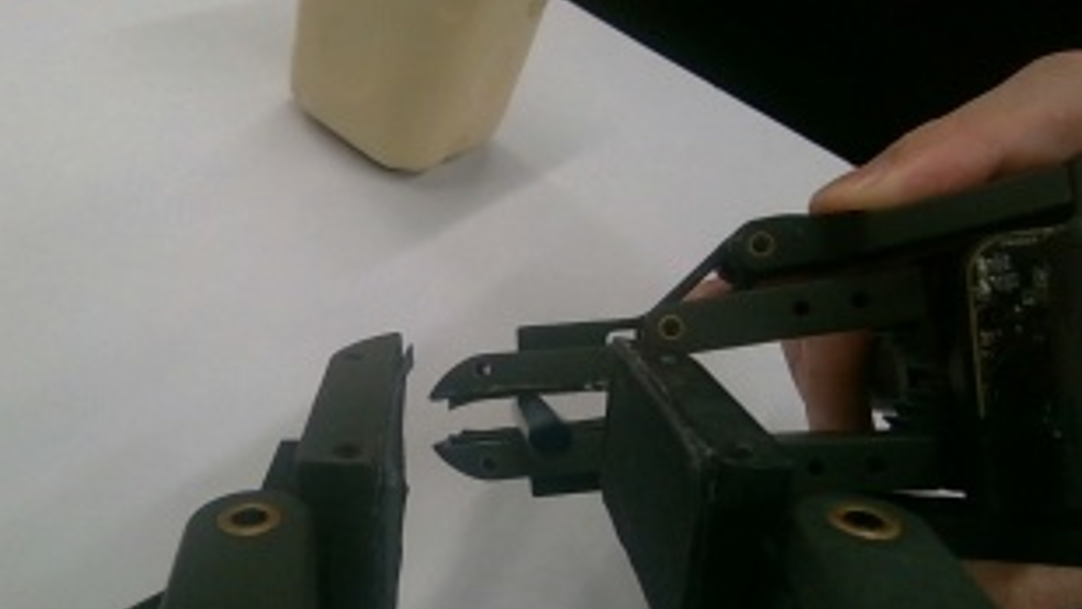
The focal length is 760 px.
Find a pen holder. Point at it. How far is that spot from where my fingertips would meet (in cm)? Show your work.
Where the fingertips would meet: at (498, 406), depth ≈ 11.2 cm
Pen holder: at (411, 36), depth ≈ 28.9 cm
Ahead = object depth - fingertip depth = 28.9 - 11.2 = 17.7 cm
Right of the fingertips ≈ -1.7 cm
Down from the fingertips ≈ -13.8 cm
Total distance = √(ahead² + right² + down²) = √(17.7² + (-1.7)² + (-13.8)²) = 22.5 cm
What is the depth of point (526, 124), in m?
0.402
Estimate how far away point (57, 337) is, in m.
0.238
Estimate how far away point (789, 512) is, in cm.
7.4
